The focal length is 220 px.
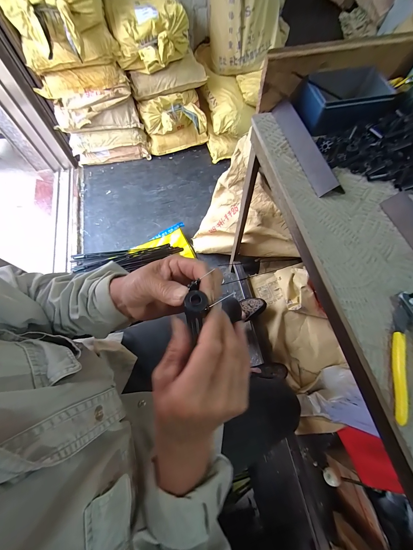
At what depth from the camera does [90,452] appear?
0.20 meters

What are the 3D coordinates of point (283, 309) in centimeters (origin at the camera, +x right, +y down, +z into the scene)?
(34.0, 15.2, 97.2)

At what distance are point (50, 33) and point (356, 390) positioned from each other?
196.7cm

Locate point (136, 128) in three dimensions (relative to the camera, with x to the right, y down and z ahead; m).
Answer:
(-0.445, -0.926, 1.402)

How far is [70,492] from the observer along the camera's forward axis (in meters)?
0.16

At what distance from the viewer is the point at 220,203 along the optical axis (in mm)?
956

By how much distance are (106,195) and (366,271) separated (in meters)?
1.55

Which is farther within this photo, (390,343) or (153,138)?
(153,138)

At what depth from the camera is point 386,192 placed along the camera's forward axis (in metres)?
0.40

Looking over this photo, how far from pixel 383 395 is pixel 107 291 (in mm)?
355

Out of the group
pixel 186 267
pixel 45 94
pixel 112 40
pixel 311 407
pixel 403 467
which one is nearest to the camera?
pixel 186 267

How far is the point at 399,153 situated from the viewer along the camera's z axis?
0.41m

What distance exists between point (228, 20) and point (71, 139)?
112.1 cm

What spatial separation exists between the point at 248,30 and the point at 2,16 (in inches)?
46.24

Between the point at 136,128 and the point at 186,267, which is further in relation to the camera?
the point at 136,128

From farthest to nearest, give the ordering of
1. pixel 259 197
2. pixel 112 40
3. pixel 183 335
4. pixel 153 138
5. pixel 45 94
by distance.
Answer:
pixel 153 138 > pixel 45 94 > pixel 112 40 > pixel 259 197 > pixel 183 335

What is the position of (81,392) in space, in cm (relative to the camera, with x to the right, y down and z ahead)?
(-11.8, 11.1, 20.8)

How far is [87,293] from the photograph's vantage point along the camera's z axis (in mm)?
258

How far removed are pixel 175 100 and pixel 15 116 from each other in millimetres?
937

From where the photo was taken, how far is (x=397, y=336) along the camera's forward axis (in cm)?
28.9

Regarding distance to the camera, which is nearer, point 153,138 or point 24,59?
point 24,59

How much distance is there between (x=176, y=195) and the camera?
1455 mm

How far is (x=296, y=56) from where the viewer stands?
400 millimetres
